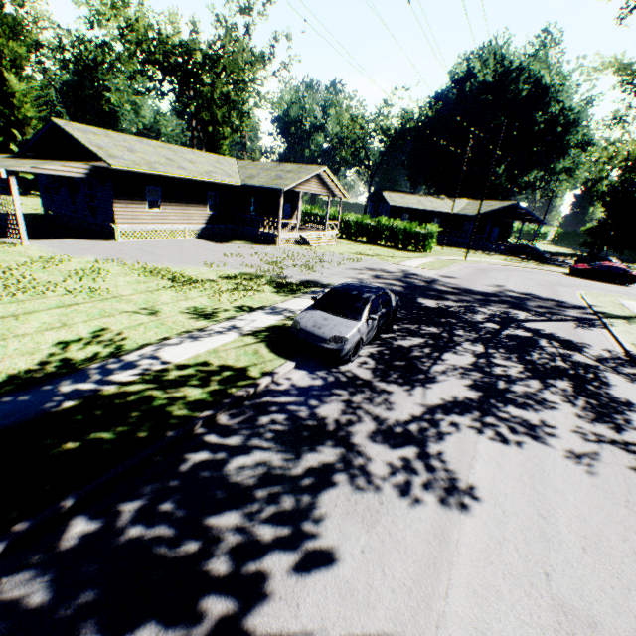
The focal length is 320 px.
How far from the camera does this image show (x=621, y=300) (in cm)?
2159

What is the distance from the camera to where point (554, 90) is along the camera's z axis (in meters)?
53.2

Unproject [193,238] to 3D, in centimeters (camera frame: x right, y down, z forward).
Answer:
(-972, -616, 2478)

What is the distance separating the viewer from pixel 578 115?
175ft

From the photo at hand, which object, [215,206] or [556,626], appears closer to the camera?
[556,626]

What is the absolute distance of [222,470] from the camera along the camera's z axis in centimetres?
499

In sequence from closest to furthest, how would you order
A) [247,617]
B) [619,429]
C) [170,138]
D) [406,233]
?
[247,617] < [619,429] < [406,233] < [170,138]

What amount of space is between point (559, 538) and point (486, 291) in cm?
1711

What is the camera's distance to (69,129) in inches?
763

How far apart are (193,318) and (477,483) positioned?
8867 millimetres

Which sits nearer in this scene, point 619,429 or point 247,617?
point 247,617

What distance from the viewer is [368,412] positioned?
6801mm

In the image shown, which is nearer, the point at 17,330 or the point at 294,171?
the point at 17,330

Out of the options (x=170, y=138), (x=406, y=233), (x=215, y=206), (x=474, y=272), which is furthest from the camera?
(x=170, y=138)

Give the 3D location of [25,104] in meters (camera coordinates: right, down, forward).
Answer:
(-33.22, -24.19, 36.09)

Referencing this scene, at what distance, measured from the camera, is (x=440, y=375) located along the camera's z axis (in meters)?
8.77

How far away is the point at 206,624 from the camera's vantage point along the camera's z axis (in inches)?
127

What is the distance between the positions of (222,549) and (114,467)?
207 centimetres

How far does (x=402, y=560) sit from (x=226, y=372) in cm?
503

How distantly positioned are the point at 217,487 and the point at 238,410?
5.91 ft

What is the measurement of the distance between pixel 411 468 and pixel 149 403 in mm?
4967

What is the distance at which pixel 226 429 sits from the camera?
584 centimetres

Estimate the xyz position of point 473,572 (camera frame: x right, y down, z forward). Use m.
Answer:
(1.95, 3.20, 3.99)
